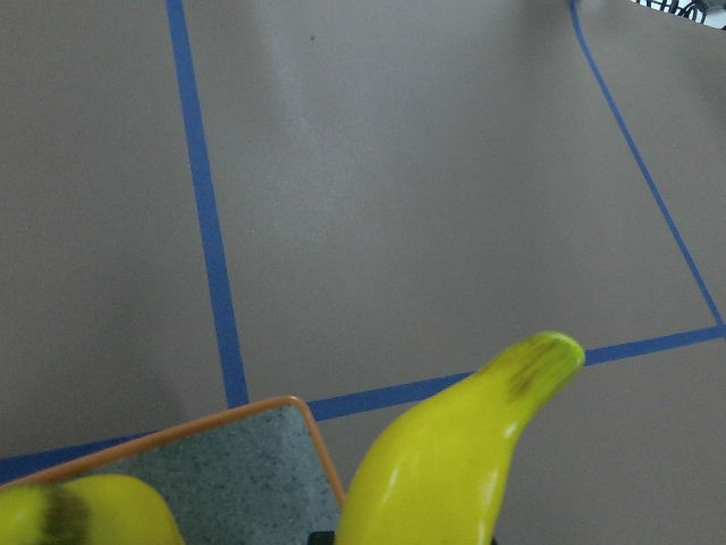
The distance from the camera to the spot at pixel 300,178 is 0.310 meters.
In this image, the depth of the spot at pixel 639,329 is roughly 0.385 meters.
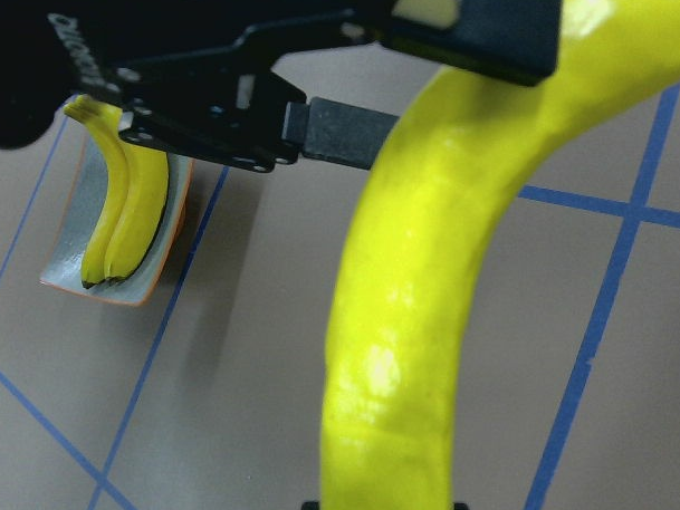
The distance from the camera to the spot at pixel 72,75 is 0.163 meters.
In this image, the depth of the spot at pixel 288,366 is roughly 0.460 meters.
